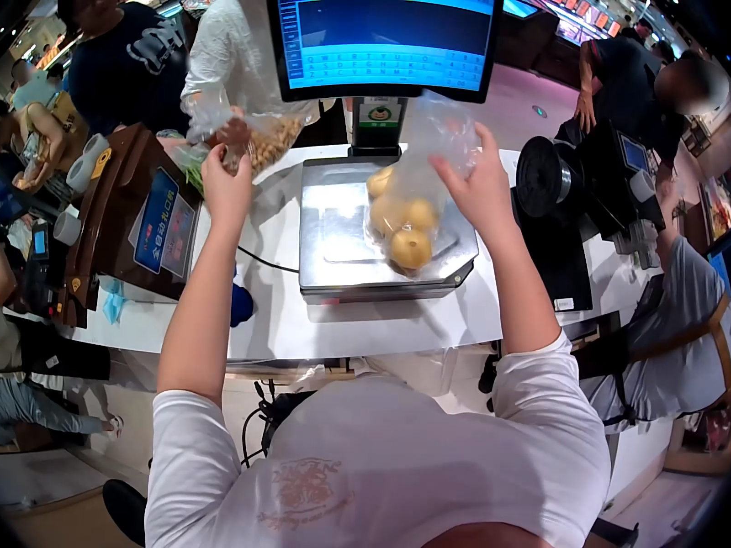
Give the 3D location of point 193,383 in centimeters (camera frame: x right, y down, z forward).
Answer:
(-19.4, 12.6, 25.8)

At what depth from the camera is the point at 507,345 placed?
376 mm

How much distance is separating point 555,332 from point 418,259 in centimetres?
25.6

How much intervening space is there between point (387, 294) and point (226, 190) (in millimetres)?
350

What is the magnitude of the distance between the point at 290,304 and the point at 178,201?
0.397 metres

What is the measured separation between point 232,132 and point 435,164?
39.1cm

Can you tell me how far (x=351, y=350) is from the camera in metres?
0.635

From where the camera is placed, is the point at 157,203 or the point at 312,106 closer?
the point at 157,203

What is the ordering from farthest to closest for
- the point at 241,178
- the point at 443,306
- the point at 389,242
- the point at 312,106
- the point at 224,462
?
the point at 312,106, the point at 443,306, the point at 389,242, the point at 241,178, the point at 224,462

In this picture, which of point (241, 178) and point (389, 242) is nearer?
point (241, 178)

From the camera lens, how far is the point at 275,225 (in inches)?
27.84

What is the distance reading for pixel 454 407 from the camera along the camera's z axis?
4.414ft

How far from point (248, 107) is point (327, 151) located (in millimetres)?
310

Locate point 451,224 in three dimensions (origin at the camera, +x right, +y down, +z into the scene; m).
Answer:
(0.169, -0.096, 0.528)

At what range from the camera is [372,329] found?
640 millimetres

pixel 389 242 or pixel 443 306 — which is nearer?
pixel 389 242

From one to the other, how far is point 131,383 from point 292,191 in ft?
3.886

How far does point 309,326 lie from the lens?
25.09 inches

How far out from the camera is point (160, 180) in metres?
0.488

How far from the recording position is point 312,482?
0.205 m

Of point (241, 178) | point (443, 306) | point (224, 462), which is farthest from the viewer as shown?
point (443, 306)

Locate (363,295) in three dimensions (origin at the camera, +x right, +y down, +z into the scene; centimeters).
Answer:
(-0.3, 4.3, 55.1)

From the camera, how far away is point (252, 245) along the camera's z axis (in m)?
0.689
